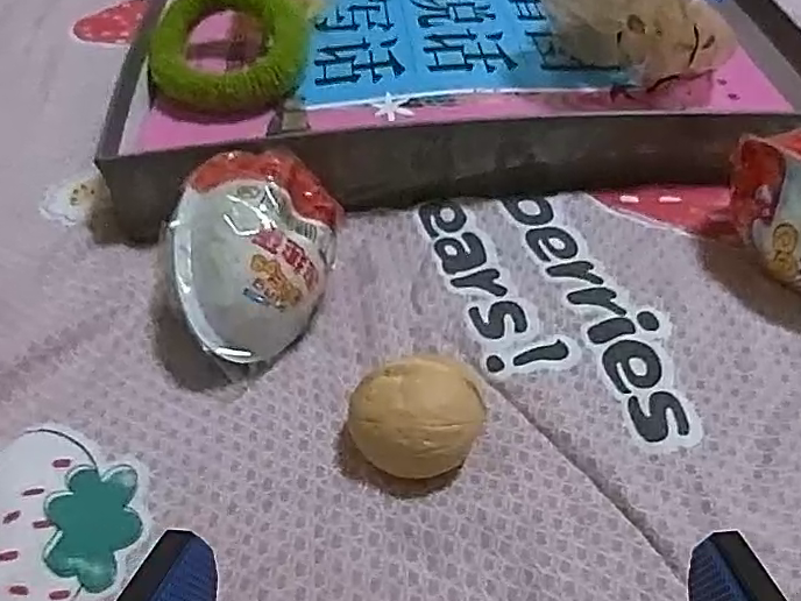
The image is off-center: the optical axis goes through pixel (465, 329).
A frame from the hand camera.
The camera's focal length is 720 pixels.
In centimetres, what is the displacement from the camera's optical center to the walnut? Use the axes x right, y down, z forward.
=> (-1.0, 1.7, 17.0)
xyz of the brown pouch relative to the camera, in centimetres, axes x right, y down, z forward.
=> (7.1, -13.1, 26.4)
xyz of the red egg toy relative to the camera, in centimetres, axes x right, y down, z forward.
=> (-5.5, -2.1, 18.5)
